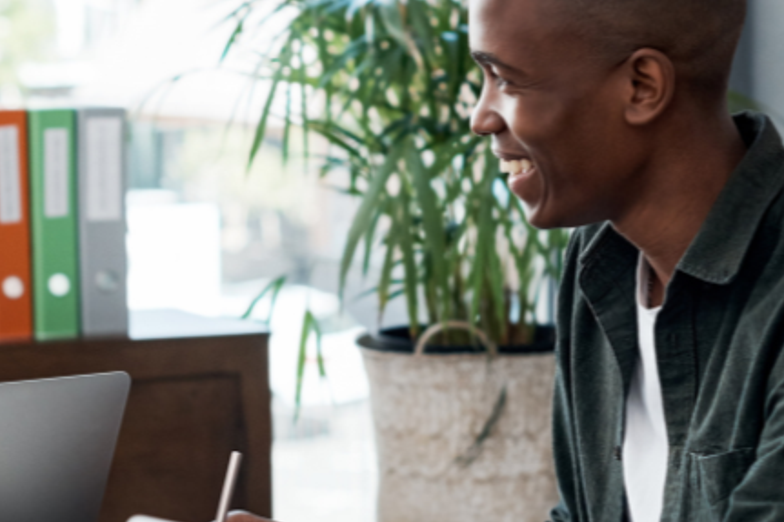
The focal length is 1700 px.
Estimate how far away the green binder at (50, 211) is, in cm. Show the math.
Edges: (50, 110), (56, 337)
Actual size ≈ 35.8 cm
Apparent size = √((56 − 50)² + (337 − 110)²) = 227 px
Distance from the camera = focal length × actual size / apparent size = 1700 × 35.8 / 227 = 268.1 cm
